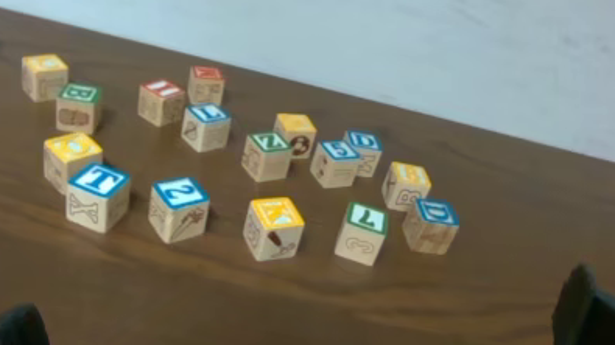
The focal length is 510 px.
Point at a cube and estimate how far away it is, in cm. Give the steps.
Position in the image: (274, 223)
Edges: (274, 198), (274, 258)
Size in the image = 258 - 198 = 60 px
Real size: about 4.1 cm
Depth = focal length * real size / size in the image = 510 * 4.1 / 60 = 34.9 cm
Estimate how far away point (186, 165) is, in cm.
41.7
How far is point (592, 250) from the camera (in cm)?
45.3
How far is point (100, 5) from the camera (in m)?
0.587
